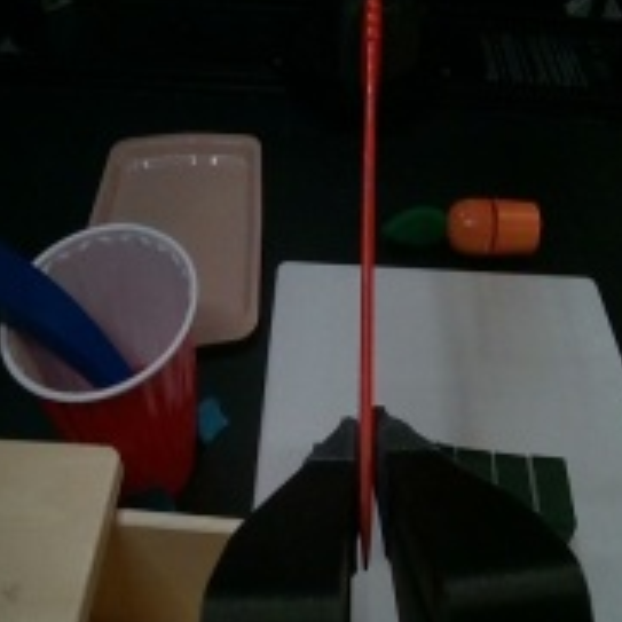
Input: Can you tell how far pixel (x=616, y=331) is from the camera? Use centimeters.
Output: 38.3 cm
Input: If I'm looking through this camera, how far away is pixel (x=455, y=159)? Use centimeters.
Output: 50.0 cm
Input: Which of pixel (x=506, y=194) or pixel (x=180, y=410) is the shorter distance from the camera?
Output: pixel (x=180, y=410)
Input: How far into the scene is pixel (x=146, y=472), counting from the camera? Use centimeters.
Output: 28.8 cm
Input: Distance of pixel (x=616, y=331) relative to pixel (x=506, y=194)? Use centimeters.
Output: 13.8 cm
